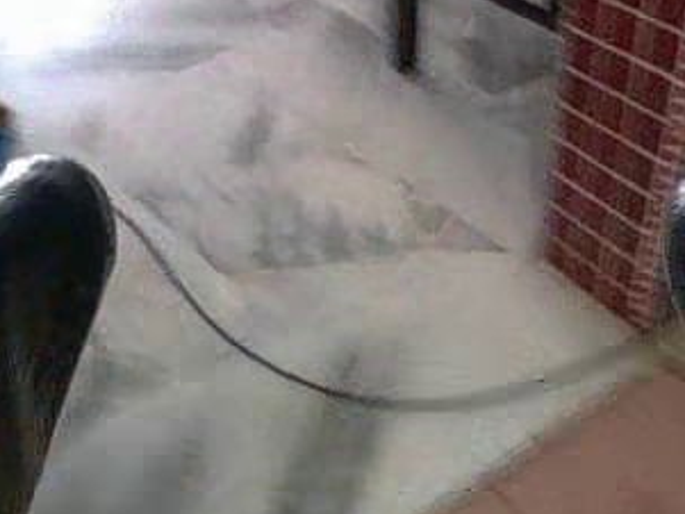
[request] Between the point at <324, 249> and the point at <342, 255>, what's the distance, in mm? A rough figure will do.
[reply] 27
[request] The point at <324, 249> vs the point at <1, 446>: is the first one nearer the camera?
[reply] No.
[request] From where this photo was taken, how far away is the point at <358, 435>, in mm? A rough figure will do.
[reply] 1025
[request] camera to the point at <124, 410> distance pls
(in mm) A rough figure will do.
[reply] 1057
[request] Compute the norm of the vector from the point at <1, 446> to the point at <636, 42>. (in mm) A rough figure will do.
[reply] 900
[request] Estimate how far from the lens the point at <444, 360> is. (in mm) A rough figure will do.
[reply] 1090
